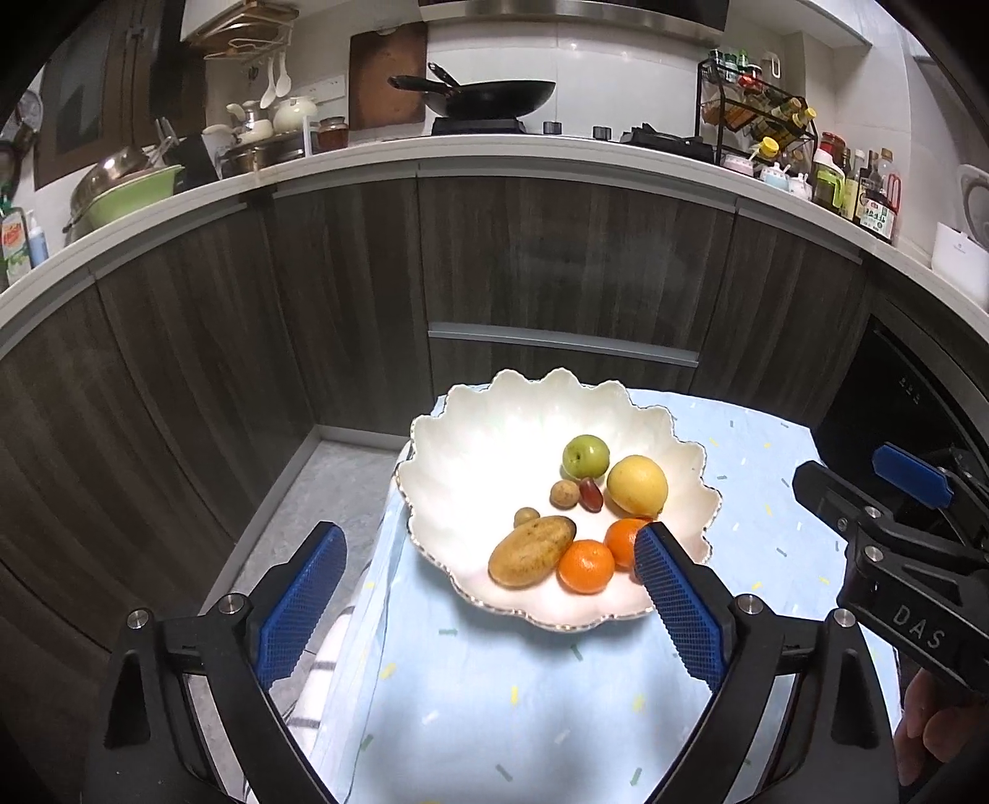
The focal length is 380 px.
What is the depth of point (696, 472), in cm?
32.3
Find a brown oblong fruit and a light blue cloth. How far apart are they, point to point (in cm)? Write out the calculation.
Brown oblong fruit: pixel (531, 550), depth ≈ 27.6 cm
Light blue cloth: pixel (512, 699), depth ≈ 22.3 cm
Offset across the image ≈ 10.5 cm
Depth offset = 27.6 − 22.3 = 5.3 cm
Distance = √(offset across the image² + depth offset²) = √(10.5² + 5.3²) = 11.8 cm
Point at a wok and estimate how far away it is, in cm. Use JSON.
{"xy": [488, 96], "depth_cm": 60.3}
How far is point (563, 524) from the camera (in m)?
0.290
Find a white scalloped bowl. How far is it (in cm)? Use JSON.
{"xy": [494, 426], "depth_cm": 40.7}
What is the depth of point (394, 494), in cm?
36.5
